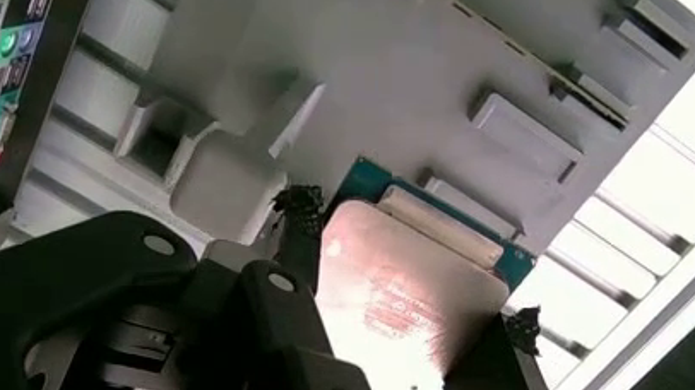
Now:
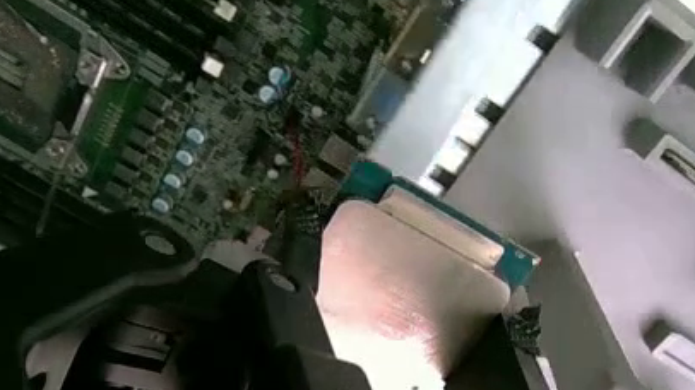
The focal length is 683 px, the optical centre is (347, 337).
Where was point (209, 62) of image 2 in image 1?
out of view
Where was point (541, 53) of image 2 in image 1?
out of view
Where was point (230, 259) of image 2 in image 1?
on the gripper
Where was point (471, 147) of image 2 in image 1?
out of view
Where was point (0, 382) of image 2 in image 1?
on the gripper
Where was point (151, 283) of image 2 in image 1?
on the gripper
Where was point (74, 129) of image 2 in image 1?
out of view
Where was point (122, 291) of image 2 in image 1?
on the gripper
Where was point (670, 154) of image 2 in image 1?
out of view
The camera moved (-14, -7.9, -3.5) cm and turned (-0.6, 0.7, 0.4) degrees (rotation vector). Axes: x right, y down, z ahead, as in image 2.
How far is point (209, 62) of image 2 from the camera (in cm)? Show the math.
Match in image 1: out of view, so can't triangulate
Estimated depth ≈ 29.2 cm
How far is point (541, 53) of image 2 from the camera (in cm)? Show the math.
Match in image 1: out of view, so can't triangulate
Estimated depth ≈ 31.7 cm
